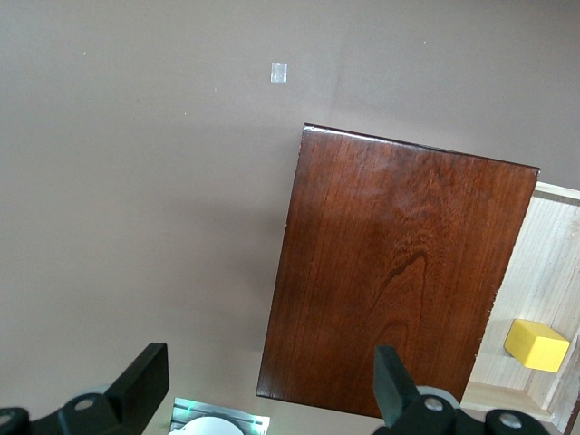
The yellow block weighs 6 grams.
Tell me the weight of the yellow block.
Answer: The yellow block weighs 6 grams.
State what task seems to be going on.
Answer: Opening or closing a wooden drawer or cabinet
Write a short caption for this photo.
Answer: A robot gripper reaches toward a glossy reddish-brown wooden panel beside a pale wooden compartment holding a yellow block.
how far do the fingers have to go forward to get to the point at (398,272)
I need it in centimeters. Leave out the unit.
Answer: 23.7
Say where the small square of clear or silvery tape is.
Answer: It is on the plain grey-beige surface, beyond the top edge of the dark wooden panel.
